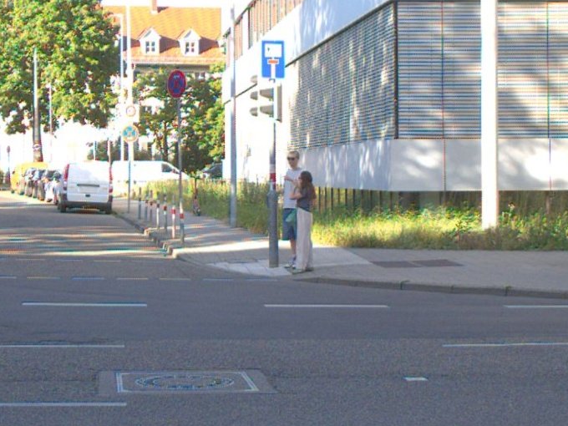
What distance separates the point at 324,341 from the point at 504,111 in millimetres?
20399

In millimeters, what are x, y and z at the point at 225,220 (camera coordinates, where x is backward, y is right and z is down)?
(-36611, -1578, 195)

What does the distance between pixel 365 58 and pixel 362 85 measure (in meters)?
0.87

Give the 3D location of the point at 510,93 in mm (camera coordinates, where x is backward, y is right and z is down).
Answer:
(-32224, 5298, -2693)

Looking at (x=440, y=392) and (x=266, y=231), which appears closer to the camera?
(x=440, y=392)

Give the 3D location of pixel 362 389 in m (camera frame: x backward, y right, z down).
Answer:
(-9.45, 0.54, 1.16)

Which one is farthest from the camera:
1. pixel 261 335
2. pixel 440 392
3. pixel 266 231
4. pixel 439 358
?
pixel 266 231

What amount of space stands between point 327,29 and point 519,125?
397 inches

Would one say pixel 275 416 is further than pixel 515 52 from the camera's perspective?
No

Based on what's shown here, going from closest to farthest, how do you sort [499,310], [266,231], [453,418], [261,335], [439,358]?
1. [453,418]
2. [439,358]
3. [261,335]
4. [499,310]
5. [266,231]

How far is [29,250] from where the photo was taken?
89.4 ft

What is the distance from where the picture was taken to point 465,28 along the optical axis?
32.1m

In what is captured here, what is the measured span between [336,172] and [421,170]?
7948 mm

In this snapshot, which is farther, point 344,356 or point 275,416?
point 344,356

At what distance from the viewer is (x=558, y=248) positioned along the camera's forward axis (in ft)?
81.4

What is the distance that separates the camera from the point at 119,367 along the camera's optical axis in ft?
34.9

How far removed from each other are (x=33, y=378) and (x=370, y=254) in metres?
14.9

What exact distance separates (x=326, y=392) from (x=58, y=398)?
1845 millimetres

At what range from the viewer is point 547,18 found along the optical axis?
1271 inches

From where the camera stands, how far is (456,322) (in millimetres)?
14355

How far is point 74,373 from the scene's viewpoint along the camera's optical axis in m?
10.3

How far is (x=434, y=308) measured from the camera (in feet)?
53.4

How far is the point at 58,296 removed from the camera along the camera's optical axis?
1692cm
